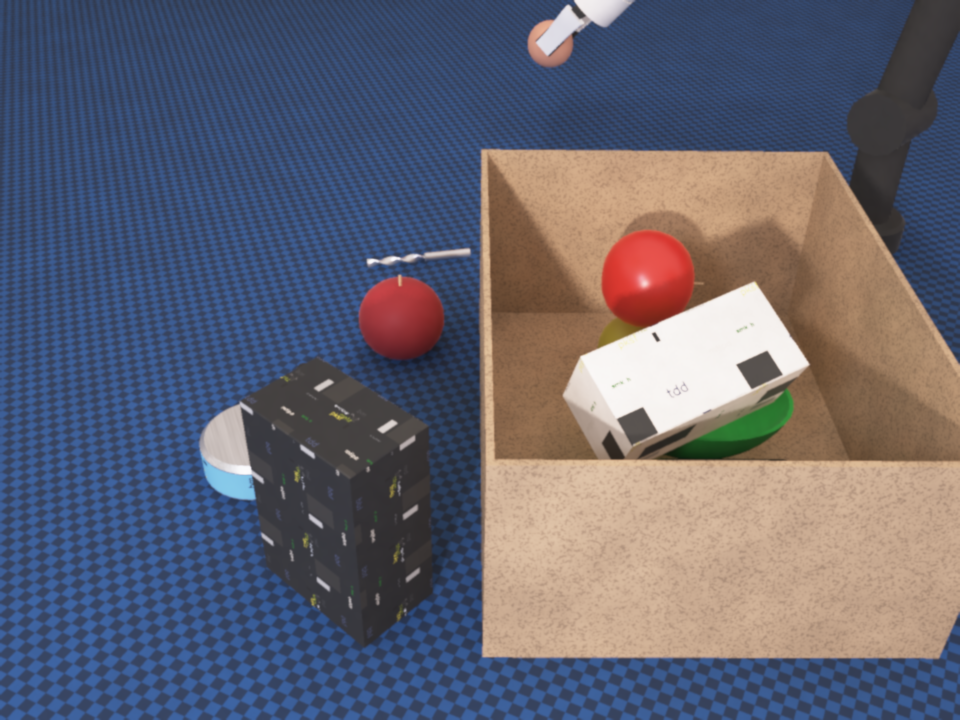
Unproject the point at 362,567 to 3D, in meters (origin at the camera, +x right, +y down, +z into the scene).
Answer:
(-0.072, 0.128, 0.640)

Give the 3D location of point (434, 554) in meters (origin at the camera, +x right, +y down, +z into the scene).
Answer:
(-0.033, 0.141, 0.751)

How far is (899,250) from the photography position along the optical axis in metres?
1.101

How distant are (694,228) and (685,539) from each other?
40.3 cm

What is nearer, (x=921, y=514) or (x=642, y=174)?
(x=921, y=514)

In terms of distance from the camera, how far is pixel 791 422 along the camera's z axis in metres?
0.868

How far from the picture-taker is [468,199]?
1.181 m

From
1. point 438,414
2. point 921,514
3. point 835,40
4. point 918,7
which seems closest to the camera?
point 921,514

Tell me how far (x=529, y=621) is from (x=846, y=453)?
332mm

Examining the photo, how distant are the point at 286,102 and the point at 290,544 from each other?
2.804 ft

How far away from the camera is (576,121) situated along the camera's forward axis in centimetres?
135.5

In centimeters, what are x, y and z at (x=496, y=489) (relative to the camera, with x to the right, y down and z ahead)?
(0.9, 7.3, 58.9)

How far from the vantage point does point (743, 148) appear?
129.5 cm

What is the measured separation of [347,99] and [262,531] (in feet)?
2.739

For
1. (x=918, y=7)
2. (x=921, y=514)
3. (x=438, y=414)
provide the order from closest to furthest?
(x=921, y=514)
(x=438, y=414)
(x=918, y=7)

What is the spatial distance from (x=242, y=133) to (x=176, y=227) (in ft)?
0.790

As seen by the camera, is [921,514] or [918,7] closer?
[921,514]

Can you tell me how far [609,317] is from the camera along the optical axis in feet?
3.246

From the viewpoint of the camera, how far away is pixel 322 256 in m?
1.078

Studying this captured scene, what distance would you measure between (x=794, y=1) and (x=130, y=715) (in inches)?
61.93

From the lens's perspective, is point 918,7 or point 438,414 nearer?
point 438,414

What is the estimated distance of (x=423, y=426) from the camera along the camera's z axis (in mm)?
628

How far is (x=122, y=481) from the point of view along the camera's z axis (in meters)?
0.808
